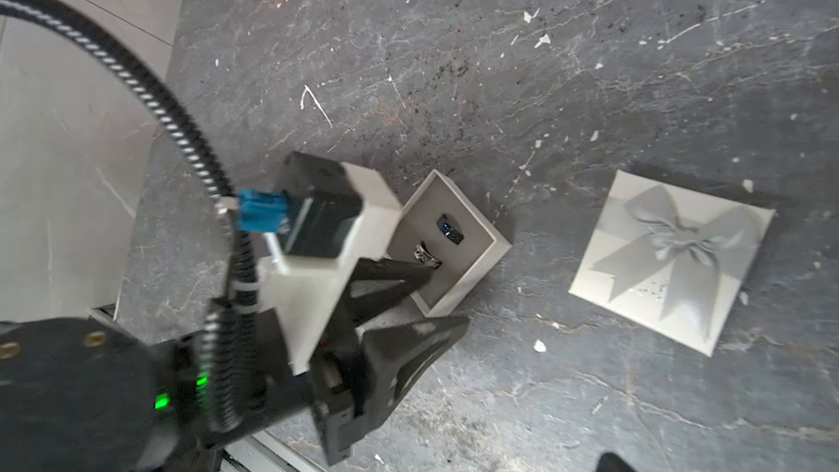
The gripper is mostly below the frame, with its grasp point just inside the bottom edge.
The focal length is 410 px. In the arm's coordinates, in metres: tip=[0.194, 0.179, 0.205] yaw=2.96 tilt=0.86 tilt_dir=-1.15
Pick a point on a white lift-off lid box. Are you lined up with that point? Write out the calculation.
White lift-off lid box: at (471, 258)
Where the gripper would land if it went straight down: (584, 384)
Error right in the picture ≈ -0.068 m
Error up in the picture ≈ 0.078 m
Picture right, in the arm's axes = (cos(yaw), sin(yaw)) = (cos(2.96), sin(2.96)) = (-0.984, 0.181)
Picture up, in the arm's axes = (-sin(yaw), cos(yaw)) = (-0.181, -0.984)
Move = error right × picture right + error up × picture up = -0.068 × (-0.984, 0.181) + 0.078 × (-0.181, -0.984) = (0.053, -0.089) m
Target = tip + move = (0.194, 0.179) + (0.053, -0.089) = (0.247, 0.090) m
Length of the move = √(0.053² + (-0.089)²) = 0.104 m
Lined up (within 0.02 m)? 0.104 ≥ 0.02, so no
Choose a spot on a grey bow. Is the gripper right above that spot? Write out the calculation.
Grey bow: at (707, 251)
Where the gripper would land if it went straight down: (584, 384)
Error right in the picture ≈ 0.071 m
Error up in the picture ≈ 0.072 m
Picture right, in the arm's axes = (cos(yaw), sin(yaw)) = (cos(2.96), sin(2.96)) = (-0.984, 0.181)
Picture up, in the arm's axes = (-sin(yaw), cos(yaw)) = (-0.181, -0.984)
Move = error right × picture right + error up × picture up = 0.071 × (-0.984, 0.181) + 0.072 × (-0.181, -0.984) = (-0.083, -0.058) m
Target = tip + move = (0.194, 0.179) + (-0.083, -0.058) = (0.111, 0.121) m
Length of the move = √((-0.083)² + (-0.058)²) = 0.101 m
Lined up (within 0.02 m)? 0.101 ≥ 0.02, so no
